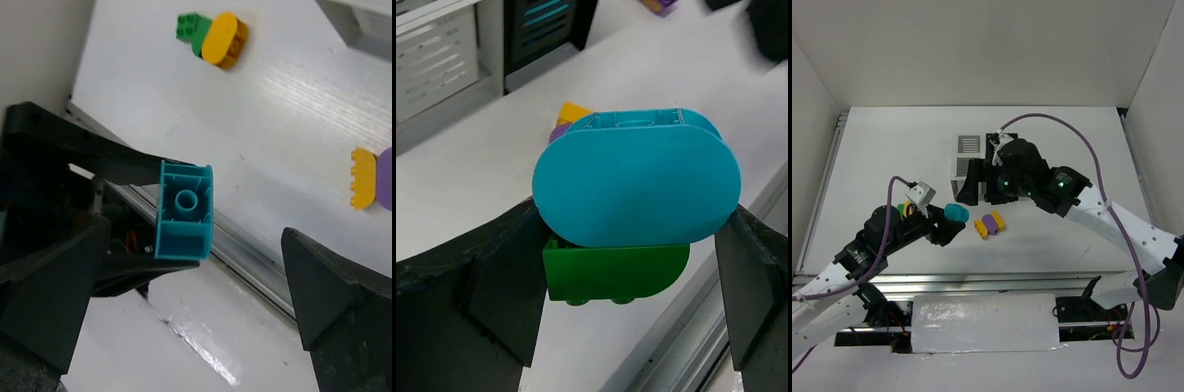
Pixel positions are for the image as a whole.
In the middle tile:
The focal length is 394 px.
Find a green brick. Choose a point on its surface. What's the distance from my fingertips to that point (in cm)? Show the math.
Where the fingertips would meet: pixel (635, 203), depth ≈ 14.9 cm
Green brick: pixel (616, 272), depth ≈ 12.8 cm
Ahead = object depth - fingertip depth = 12.8 - 14.9 = -2.1 cm
Right of the fingertips ≈ -0.5 cm
Down from the fingertips ≈ 2.0 cm
Total distance = √(ahead² + right² + down²) = √((-2.1)² + (-0.5)² + 2.0²) = 2.9 cm
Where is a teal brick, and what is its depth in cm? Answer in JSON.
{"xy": [636, 178], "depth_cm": 11.8}
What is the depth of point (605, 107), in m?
0.408
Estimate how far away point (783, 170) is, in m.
0.457
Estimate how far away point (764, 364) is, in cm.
8.5
